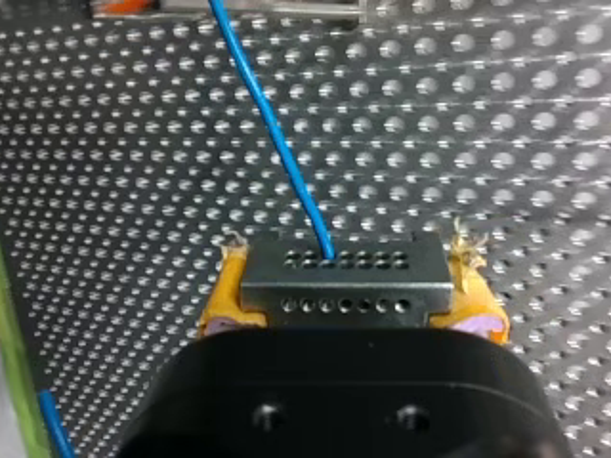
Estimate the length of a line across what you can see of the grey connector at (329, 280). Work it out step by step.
Actual size ≈ 4.2 cm
Edge pixels: (243, 280), (449, 280)
Size in pixels = 449 - 243 = 206 px
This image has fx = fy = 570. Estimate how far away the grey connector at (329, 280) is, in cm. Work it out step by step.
Distance = focal length · actual size / size in pixels = 570 · 4.2 / 206 = 11.6 cm
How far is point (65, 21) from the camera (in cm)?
40.4
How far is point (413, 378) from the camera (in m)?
0.079
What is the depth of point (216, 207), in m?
0.401
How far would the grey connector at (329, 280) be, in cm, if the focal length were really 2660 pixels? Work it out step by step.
Distance = focal length · actual size / size in pixels = 2660 · 4.2 / 206 = 54.2 cm
